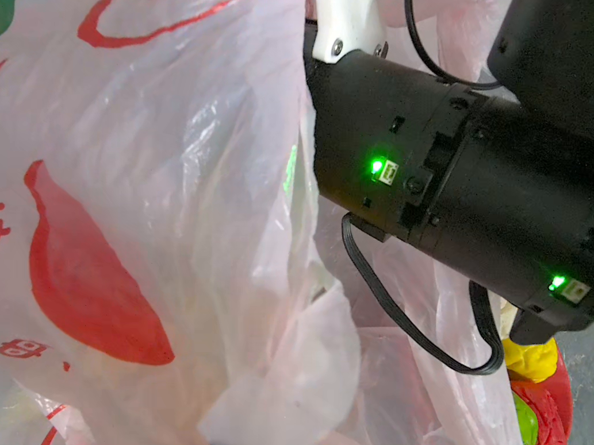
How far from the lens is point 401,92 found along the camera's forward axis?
129mm

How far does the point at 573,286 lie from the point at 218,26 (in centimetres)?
11.6

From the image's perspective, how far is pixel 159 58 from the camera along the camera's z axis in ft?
0.259

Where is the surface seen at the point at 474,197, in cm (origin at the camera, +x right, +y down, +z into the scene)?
(5.2, -0.7, 12.4)

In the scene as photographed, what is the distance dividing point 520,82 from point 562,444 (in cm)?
41.0

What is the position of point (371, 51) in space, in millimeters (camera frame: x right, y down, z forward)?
(28, -63, 153)

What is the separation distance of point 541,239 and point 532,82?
42mm

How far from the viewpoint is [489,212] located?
0.124m

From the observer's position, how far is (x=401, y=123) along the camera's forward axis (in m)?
0.128

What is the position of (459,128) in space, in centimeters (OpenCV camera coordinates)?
(4.9, -2.8, 12.6)

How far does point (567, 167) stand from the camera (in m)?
0.117

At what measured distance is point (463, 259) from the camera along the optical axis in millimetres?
134

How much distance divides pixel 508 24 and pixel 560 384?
0.427m

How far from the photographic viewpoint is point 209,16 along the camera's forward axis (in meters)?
0.080

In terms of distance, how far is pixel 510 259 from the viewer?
0.412 feet

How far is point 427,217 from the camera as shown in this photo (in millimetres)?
133

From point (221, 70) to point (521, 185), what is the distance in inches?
3.62
